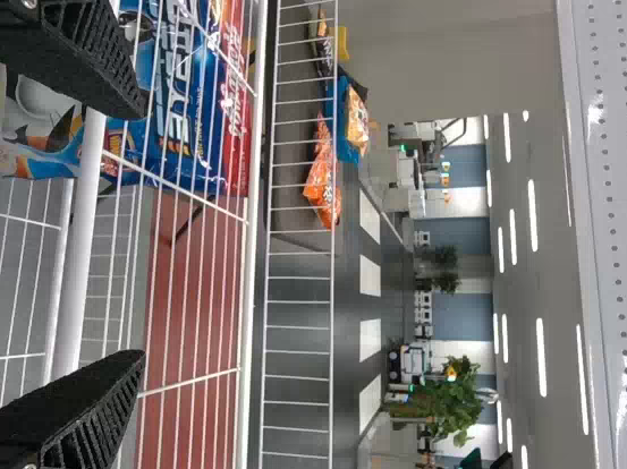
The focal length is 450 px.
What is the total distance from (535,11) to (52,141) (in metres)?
1.609

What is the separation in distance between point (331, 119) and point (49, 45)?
1.426 meters

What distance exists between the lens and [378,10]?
1631 millimetres

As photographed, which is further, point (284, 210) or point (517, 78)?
point (517, 78)

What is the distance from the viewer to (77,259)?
269 millimetres

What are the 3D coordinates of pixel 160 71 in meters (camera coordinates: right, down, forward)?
(-0.159, -0.170, 0.465)

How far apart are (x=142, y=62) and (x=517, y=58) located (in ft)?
5.421

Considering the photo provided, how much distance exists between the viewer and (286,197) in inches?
45.87

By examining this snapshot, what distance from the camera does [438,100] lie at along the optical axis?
80.34 inches

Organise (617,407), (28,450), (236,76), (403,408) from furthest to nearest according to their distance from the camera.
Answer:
(403,408) > (236,76) > (617,407) > (28,450)

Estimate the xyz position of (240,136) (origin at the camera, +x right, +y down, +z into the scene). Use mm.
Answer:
(-86, -117, 534)

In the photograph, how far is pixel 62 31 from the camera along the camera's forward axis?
0.111m

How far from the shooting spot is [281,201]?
1143mm

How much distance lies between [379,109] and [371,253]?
4.648 meters

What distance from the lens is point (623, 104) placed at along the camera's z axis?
429 millimetres

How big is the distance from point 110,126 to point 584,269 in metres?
0.482

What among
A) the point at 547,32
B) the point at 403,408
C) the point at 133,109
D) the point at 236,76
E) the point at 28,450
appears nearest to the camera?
the point at 28,450

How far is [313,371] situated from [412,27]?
305.7 centimetres

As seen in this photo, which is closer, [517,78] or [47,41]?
[47,41]

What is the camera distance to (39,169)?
19.30 inches

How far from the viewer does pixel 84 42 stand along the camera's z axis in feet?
0.383

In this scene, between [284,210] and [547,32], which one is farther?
[547,32]

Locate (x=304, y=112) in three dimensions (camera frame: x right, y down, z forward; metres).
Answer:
(-0.026, -0.362, 1.323)
